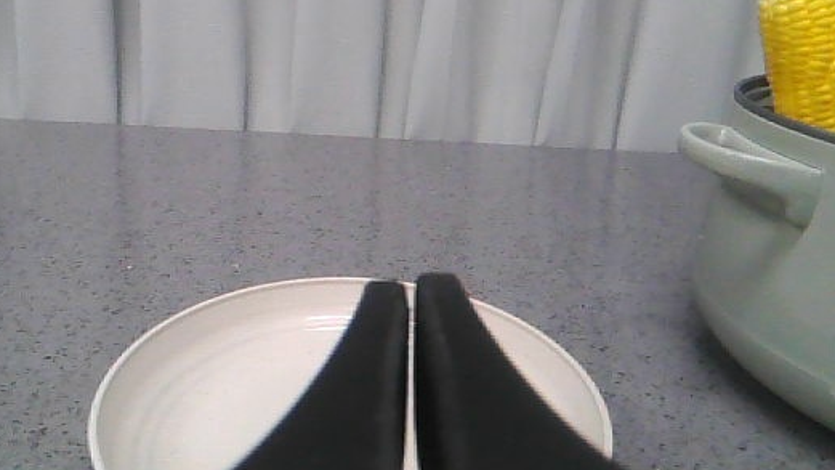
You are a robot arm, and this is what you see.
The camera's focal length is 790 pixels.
For the fingertips to be even with the pot at [816, 268], the arm must advance 0.180m.
Measured along the approach axis, the fingertips are short of the cream plate at [199, 388] by 0.171m.
In the plane normal to the approach direction, the tool must move to align with the cream plate at [199, 388] by 0.085m to the left and 0.151m down.
